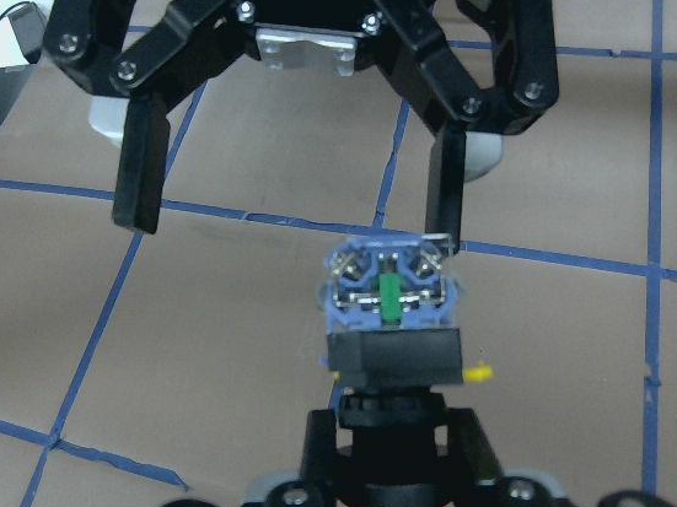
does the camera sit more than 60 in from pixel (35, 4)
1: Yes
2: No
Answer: 2
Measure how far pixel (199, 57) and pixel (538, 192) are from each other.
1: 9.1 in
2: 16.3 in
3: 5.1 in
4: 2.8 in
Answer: 2
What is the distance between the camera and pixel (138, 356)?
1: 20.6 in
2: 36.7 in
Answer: 1
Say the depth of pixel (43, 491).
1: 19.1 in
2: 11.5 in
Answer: 1
